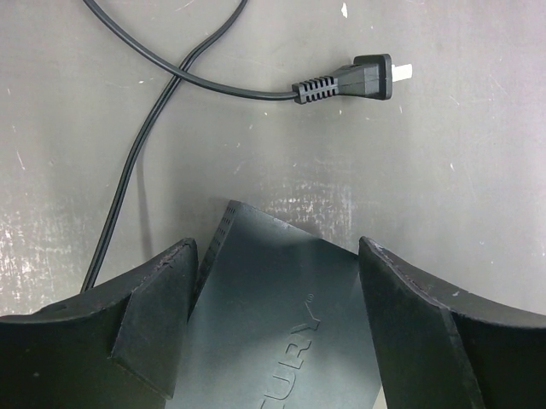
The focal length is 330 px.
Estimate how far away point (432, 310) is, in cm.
7.7
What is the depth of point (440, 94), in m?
0.190
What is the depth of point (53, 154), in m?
0.134
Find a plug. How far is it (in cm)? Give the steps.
Position in the image: (368, 78)
Endpoints: (303, 81), (411, 75)
Apparent span = √((411 − 303)² + (81 − 75)²) = 108 px
Real span ≈ 5.3 cm
Depth = focal length × real span ÷ apparent span = 330 × 5.3 ÷ 108 = 16.2 cm
